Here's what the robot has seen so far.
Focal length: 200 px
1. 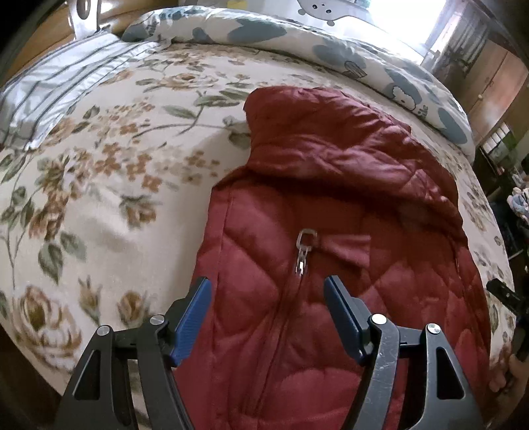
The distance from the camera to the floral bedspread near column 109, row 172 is 21.3 cm.
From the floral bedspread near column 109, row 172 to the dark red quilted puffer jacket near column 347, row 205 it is 30.5 cm.
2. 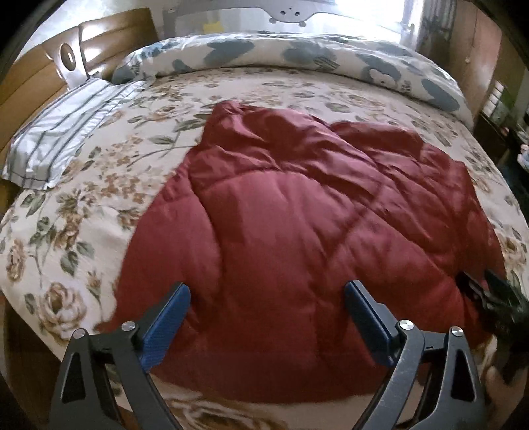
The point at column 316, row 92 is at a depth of 52.4 cm.
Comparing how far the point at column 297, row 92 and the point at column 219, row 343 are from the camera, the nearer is the point at column 219, row 343.
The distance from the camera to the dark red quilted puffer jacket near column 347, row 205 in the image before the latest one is 21.1 cm.
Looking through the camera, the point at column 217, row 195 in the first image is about 19.8 cm away.
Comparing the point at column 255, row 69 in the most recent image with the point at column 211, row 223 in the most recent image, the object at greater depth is the point at column 255, row 69 in the most recent image.
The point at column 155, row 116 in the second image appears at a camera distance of 44.7 cm.
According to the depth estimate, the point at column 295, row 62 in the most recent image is 63.1 cm from the camera.
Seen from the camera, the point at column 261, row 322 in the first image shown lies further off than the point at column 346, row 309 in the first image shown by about 5.3 cm.
